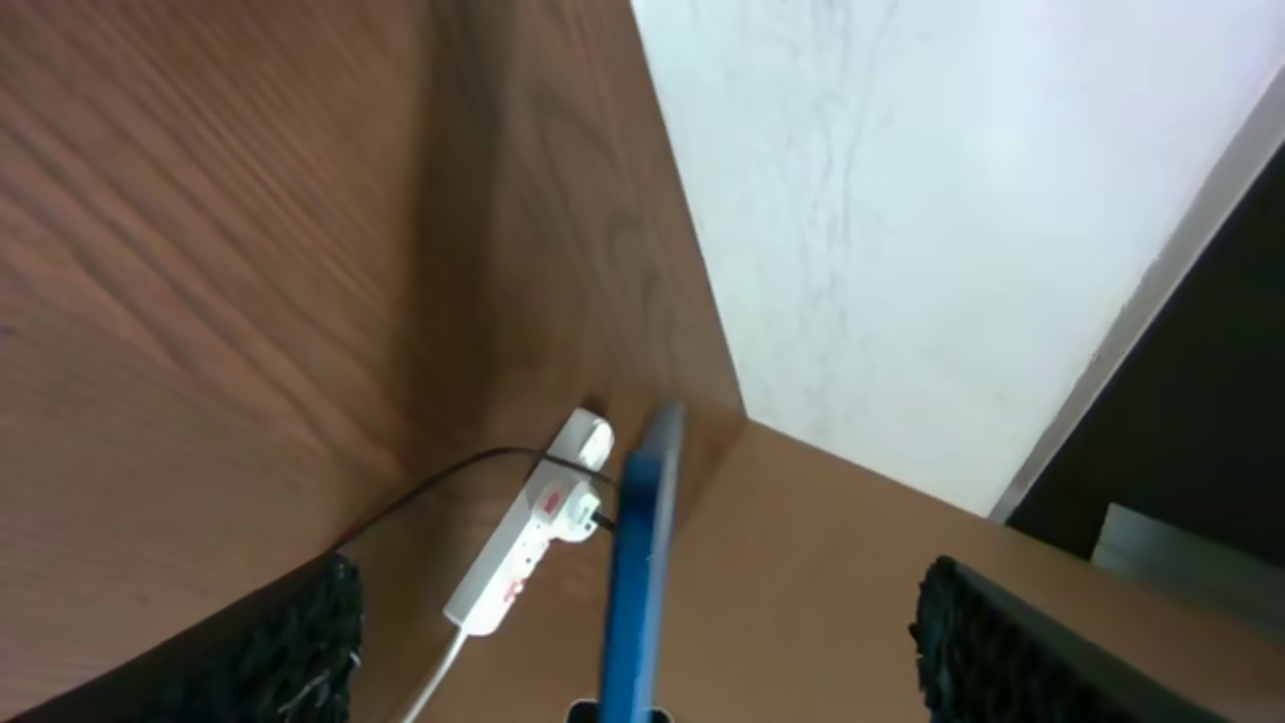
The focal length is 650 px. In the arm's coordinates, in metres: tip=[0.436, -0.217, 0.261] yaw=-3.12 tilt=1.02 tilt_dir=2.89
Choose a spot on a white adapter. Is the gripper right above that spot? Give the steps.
White adapter: at (555, 505)
Where the gripper would land: left of the image
Offset right in the image ≈ 0.196 m
Offset up in the image ≈ -0.334 m
Image right, in the arm's axes = (cos(yaw), sin(yaw)) = (cos(-3.12), sin(-3.12)) = (-1.000, -0.022)
Image up, in the arm's axes = (-sin(yaw), cos(yaw)) = (0.022, -1.000)
Move = offset right × image right + offset up × image up = 0.196 × (-1.000, -0.022) + (-0.334) × (0.022, -1.000) = (-0.203, 0.330) m
Goal = tip + move = (0.436, -0.217) + (-0.203, 0.330) = (0.233, 0.113) m
Distance to move = √((-0.203)² + 0.330²) = 0.387 m
Lined up (within 0.02 m)? 0.387 ≥ 0.02, so no
